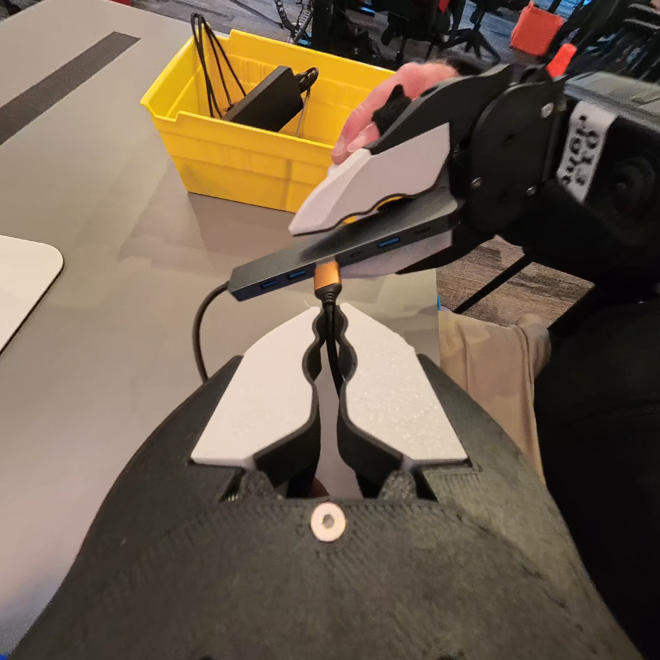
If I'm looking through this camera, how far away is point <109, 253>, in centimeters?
30.1 centimeters.

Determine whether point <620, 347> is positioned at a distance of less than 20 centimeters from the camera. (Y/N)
N.

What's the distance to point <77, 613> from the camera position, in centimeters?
4.2 centimeters.

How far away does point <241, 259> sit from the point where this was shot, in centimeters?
32.8 centimeters.

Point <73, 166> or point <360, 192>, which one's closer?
Point <360, 192>.

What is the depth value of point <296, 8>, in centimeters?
248.5 centimeters.

